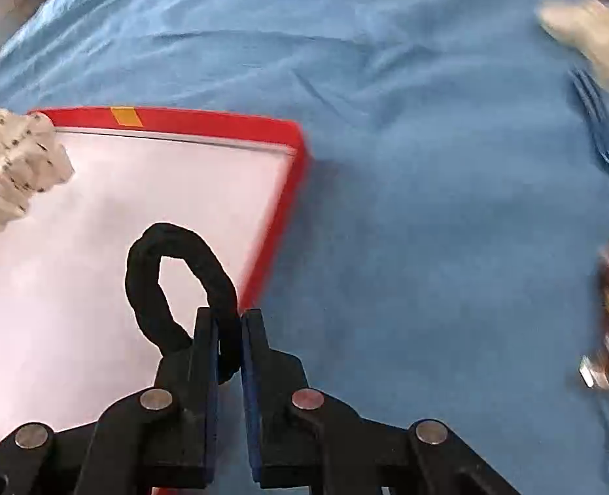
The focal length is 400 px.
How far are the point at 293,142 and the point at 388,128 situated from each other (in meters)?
0.065

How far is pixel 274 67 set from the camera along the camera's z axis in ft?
0.930

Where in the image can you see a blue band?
(602, 129)

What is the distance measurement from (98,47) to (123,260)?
0.293 metres

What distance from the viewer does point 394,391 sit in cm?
17.7

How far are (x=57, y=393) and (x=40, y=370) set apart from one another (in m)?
0.021

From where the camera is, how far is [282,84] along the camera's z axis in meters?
0.274

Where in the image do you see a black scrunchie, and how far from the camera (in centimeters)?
(177, 279), 21.4 centimeters

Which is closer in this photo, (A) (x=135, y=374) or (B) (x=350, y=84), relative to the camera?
(A) (x=135, y=374)

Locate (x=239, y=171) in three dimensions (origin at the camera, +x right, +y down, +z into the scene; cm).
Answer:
(-3.9, -4.5, 23.7)

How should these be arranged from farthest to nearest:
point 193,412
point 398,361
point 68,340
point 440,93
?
point 440,93, point 68,340, point 398,361, point 193,412

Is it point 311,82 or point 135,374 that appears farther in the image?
point 311,82

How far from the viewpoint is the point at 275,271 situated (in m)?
0.213

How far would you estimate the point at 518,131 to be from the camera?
8.80 inches

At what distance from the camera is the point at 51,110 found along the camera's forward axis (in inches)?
10.73

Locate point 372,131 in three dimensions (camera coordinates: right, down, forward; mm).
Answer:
(44, -71, 243)

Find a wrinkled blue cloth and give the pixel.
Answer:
(394, 187)

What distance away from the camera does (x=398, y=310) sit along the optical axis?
0.635 feet

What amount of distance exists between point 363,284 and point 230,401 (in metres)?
0.087

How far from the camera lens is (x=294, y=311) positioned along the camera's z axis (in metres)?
0.202
